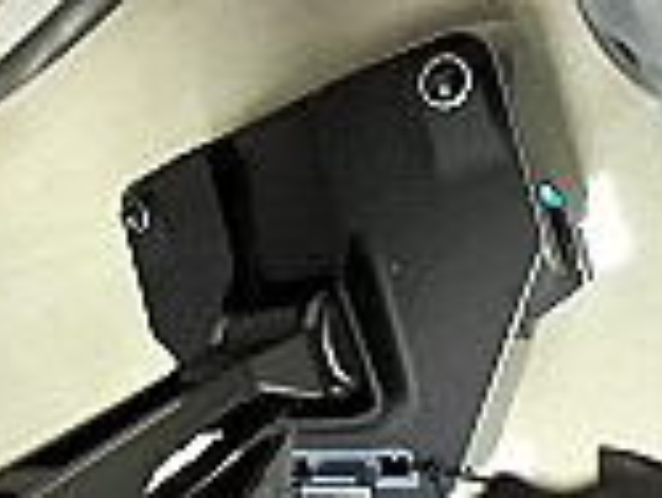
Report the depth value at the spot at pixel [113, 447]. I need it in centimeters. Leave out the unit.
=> 37.4
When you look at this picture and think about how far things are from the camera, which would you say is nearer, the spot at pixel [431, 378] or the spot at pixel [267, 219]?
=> spot at pixel [431, 378]
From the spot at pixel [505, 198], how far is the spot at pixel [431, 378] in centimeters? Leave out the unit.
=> 22.4
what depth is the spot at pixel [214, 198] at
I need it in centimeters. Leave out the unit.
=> 70.6
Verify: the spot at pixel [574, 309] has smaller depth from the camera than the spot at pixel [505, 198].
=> no
